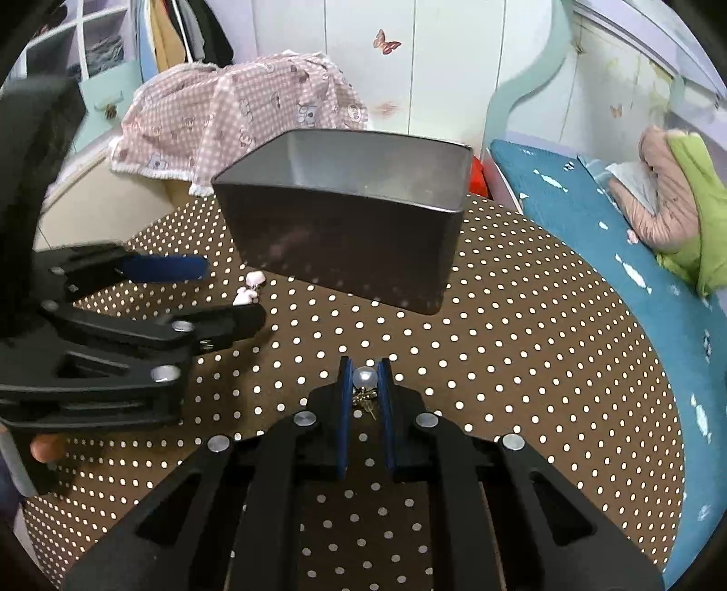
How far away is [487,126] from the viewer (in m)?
1.07

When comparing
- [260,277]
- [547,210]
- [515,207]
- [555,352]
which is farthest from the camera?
[515,207]

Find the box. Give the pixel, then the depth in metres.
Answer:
[345, 237], 0.136 metres

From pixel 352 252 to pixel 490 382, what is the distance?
0.10 metres

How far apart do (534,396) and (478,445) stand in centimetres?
7.4

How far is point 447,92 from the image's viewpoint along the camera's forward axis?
100.5 cm

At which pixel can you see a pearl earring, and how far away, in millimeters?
[364, 377], 123 millimeters

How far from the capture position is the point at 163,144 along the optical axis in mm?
634

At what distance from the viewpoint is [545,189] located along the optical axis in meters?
0.82

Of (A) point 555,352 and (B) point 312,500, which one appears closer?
(B) point 312,500

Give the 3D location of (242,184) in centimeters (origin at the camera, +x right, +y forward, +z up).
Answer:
(-6.4, 13.2, 6.0)

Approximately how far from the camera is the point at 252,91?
22.58 inches

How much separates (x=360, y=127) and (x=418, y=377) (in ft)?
3.72

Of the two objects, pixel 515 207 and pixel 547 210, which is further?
pixel 515 207

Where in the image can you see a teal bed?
[636,282]

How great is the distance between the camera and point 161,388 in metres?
0.06

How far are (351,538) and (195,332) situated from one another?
105 mm

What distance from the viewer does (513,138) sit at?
108.1 centimetres

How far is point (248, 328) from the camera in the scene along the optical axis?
0.13 metres

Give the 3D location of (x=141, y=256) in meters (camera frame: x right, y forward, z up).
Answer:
(-0.130, 0.125, 0.024)
